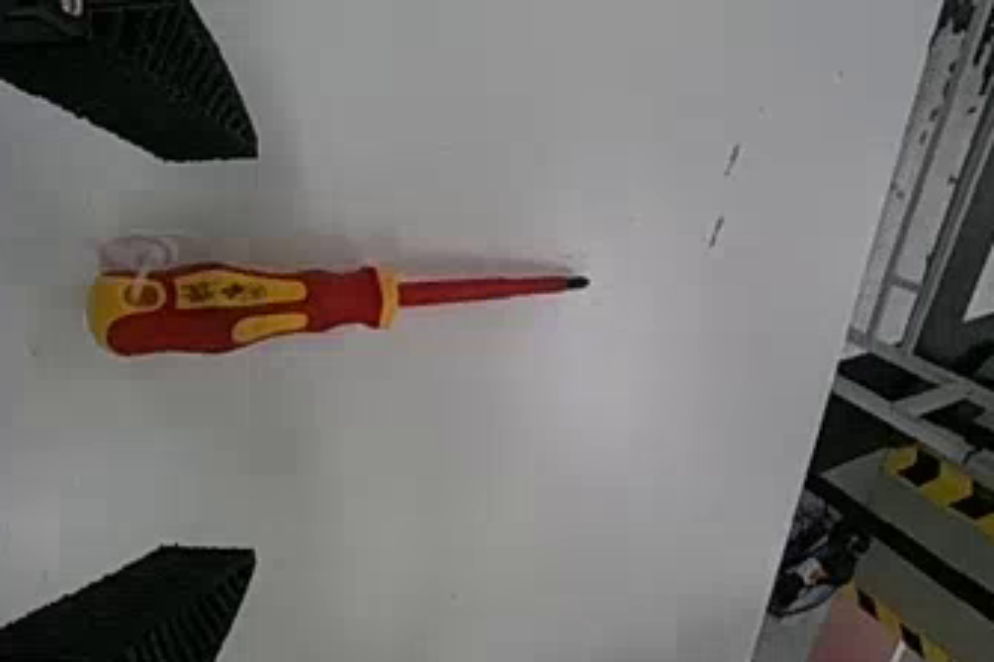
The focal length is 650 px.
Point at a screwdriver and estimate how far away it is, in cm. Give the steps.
Pixel: (345, 298)
Endpoints: (89, 312), (531, 295)
Size in the image = sqrt((531 - 89)^2 + (312 - 295)^2) = 442 px
Actual size: about 16.9 cm
Depth = focal length * actual size / size in the image = 650 * 16.9 / 442 = 24.9 cm
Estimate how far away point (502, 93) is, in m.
0.25
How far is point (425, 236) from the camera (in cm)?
26.4
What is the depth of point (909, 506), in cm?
223.4
